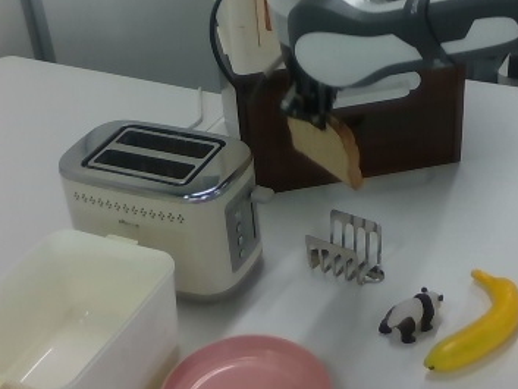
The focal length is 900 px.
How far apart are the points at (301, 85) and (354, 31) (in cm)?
25.2
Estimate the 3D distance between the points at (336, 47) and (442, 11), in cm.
10.5
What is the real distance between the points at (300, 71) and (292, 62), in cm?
1.4
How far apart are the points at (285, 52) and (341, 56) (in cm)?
21.3
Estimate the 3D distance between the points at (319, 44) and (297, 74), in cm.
21.9
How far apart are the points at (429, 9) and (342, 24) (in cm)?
8.1
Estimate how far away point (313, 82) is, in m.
1.034
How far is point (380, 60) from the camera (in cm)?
78.2
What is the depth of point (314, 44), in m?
0.793
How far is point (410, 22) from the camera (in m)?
0.739
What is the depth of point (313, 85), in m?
1.038
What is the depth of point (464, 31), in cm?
72.2
